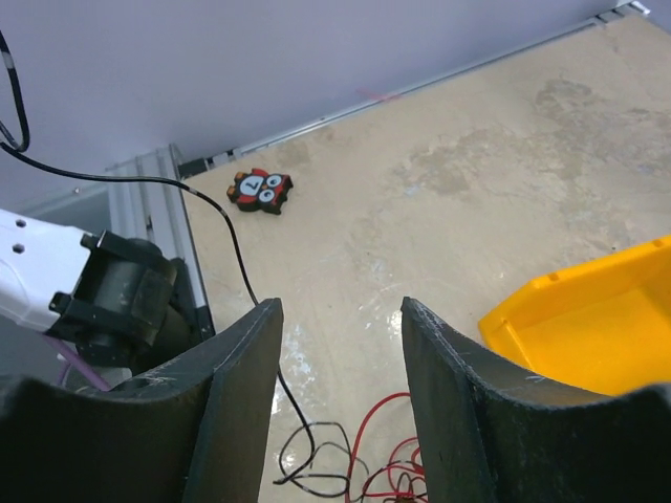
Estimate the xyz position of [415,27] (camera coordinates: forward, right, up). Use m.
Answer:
(0.564, 0.099, 0.317)

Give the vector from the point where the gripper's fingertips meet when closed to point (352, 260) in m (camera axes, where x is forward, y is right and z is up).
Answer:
(0.288, 0.011, 0.015)

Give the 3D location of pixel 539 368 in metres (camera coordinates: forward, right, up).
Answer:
(0.354, 0.169, -0.096)

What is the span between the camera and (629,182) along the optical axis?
0.446 m

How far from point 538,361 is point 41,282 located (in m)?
0.381

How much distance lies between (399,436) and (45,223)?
308mm

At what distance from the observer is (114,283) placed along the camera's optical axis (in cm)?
28.5

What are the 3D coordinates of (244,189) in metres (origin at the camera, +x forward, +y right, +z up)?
(0.487, -0.117, 0.081)

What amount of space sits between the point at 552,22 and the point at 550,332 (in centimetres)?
53.8

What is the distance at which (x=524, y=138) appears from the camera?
499 mm

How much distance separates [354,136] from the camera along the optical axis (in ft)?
1.764

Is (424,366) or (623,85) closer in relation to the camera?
(424,366)

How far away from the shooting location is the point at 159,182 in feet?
1.748

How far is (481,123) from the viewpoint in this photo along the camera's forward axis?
1.716 ft

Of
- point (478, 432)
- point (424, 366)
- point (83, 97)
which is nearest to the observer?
point (478, 432)

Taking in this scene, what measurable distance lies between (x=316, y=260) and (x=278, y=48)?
11.02 inches

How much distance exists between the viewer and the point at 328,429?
35.2cm

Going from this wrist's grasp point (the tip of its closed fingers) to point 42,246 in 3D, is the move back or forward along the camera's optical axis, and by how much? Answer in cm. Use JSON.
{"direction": "forward", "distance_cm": 11.5}

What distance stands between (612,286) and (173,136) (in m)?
0.538

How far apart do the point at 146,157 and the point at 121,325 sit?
0.356 meters

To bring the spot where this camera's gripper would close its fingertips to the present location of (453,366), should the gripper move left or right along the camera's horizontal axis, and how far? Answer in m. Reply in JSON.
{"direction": "right", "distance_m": 0.024}

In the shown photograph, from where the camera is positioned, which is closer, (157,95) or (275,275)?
(275,275)

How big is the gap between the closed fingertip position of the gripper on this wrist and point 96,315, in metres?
0.199

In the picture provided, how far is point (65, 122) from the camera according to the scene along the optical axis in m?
0.487

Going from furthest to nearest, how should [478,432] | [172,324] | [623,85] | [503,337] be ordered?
1. [623,85]
2. [172,324]
3. [503,337]
4. [478,432]

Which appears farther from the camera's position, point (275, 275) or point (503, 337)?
point (275, 275)

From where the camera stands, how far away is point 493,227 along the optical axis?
0.438m
